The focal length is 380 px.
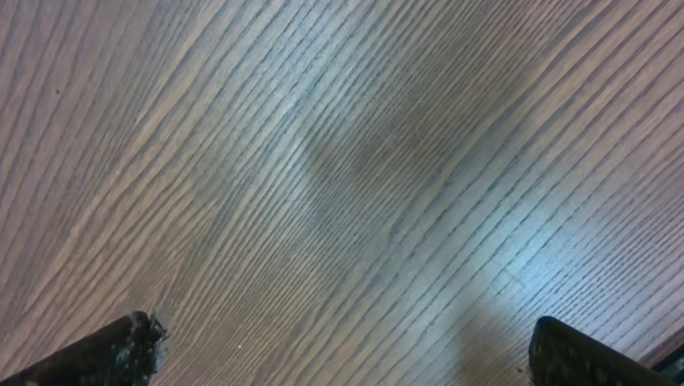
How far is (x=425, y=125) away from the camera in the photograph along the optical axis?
0.22 meters

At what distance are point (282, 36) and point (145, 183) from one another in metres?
0.13

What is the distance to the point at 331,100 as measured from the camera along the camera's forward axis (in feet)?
0.73

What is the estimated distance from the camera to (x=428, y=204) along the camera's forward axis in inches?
9.17

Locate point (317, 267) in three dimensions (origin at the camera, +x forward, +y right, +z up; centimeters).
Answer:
(25.1, -1.6, -4.9)

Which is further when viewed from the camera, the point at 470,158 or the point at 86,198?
the point at 86,198

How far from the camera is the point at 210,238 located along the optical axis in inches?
9.93

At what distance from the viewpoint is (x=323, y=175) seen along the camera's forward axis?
0.23 metres

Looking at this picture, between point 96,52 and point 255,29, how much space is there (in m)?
0.10

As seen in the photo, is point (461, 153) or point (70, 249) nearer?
point (461, 153)

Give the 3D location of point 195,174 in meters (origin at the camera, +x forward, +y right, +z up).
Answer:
(0.241, -0.094, 0.012)

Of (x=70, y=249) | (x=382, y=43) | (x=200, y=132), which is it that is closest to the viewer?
(x=382, y=43)

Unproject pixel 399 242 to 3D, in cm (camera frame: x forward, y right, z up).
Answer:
(24.1, 3.7, -3.2)

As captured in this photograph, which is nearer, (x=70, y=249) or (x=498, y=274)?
(x=498, y=274)

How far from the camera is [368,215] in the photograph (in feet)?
0.78

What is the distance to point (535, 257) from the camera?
236 millimetres

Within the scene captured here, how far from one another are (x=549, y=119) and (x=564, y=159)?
0.03m

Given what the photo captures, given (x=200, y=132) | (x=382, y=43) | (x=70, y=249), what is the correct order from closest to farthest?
(x=382, y=43) < (x=200, y=132) < (x=70, y=249)

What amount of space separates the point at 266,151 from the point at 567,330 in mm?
189

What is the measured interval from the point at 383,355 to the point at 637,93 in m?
0.23

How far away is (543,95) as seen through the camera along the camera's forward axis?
0.21 meters

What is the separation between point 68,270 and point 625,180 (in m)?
0.37

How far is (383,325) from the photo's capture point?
25.8 centimetres
